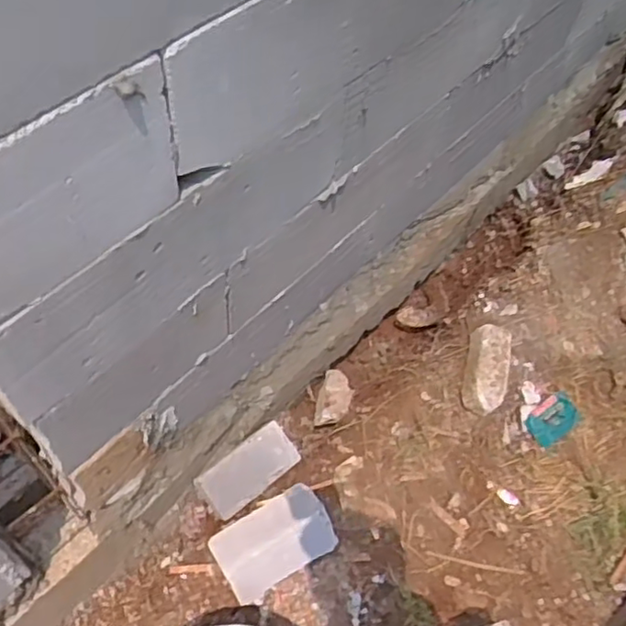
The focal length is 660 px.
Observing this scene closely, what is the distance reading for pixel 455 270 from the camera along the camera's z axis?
1.76 metres

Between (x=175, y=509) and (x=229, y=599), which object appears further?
(x=175, y=509)

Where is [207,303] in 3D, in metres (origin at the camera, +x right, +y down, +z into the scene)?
(-0.158, -0.015, 0.991)

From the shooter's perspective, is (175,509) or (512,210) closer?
(175,509)

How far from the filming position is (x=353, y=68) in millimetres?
900

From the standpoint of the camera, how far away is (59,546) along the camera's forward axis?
3.855 ft

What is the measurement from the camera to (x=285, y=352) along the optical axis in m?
1.37

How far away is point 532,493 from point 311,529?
46.0 centimetres

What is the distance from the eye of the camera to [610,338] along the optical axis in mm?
1476

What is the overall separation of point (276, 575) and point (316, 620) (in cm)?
12.6

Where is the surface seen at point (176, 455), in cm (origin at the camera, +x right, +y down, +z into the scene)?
(-25.9, 27.1, 125.2)

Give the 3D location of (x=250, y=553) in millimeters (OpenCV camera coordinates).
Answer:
(-104, 399, 1091)

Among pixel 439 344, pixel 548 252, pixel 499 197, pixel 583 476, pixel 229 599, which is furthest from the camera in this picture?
pixel 499 197

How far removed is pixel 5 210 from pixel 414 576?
37.94 inches

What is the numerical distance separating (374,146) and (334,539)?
0.68 meters

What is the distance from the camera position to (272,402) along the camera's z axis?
1388 mm

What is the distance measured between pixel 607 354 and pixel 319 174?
81.6 cm

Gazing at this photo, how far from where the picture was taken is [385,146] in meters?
1.18

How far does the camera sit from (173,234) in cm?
80.8

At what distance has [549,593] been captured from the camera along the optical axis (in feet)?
3.96

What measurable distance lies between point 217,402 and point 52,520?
0.36 m

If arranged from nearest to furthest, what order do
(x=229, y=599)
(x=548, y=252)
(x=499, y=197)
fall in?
(x=229, y=599) < (x=548, y=252) < (x=499, y=197)

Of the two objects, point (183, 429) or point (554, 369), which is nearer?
point (183, 429)
